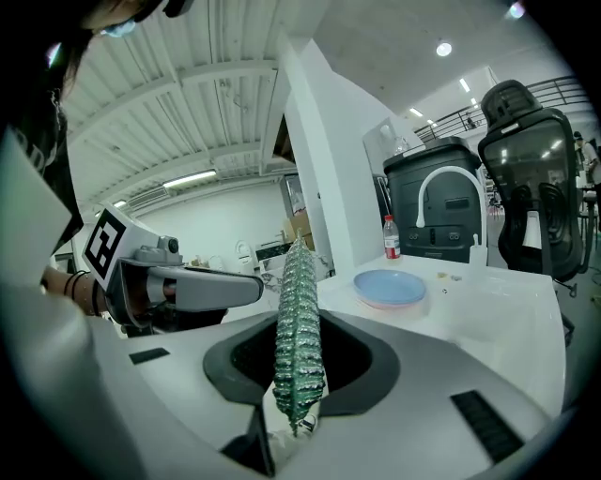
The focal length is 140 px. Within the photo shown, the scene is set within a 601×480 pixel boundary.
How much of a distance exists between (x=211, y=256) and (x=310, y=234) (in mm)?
3322

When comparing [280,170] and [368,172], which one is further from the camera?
[280,170]

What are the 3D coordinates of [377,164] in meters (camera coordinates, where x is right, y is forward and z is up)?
(1.077, 1.766, 1.118)

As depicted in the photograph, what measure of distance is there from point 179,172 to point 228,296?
12.899 feet

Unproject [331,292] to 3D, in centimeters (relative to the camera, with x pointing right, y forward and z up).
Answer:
(10.5, 50.1, -19.2)

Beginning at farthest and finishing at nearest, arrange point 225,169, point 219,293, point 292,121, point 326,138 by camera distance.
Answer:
point 225,169 → point 292,121 → point 326,138 → point 219,293

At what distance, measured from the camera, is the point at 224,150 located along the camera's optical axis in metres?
2.31

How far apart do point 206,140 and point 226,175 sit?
164.0 cm

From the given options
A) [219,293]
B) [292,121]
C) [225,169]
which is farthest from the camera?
[225,169]

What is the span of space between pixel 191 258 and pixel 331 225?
4.36 metres

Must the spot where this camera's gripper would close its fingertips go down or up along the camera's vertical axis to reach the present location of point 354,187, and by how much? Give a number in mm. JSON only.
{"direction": "up", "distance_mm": 329}

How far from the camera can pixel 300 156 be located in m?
1.48

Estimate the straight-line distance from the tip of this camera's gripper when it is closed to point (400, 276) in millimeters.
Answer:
548

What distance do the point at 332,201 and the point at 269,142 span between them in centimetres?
240.5

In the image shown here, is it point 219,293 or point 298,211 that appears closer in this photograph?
point 219,293

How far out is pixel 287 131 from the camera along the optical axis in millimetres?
2202

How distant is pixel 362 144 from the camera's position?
67.8 centimetres

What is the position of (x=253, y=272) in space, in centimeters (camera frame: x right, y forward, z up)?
(-133.9, 365.6, -83.8)

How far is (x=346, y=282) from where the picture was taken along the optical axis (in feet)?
1.79

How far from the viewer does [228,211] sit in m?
3.74

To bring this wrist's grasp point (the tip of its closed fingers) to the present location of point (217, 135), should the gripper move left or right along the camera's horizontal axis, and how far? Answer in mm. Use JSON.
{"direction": "left", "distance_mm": 1503}

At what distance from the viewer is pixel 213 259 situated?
11.757 ft

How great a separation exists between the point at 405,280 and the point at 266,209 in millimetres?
3994

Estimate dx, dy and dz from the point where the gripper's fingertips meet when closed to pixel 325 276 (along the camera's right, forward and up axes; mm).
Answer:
(169, 880, -195)

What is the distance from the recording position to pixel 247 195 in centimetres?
386.1

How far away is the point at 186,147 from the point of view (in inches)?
74.12

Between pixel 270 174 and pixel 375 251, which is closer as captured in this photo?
pixel 375 251
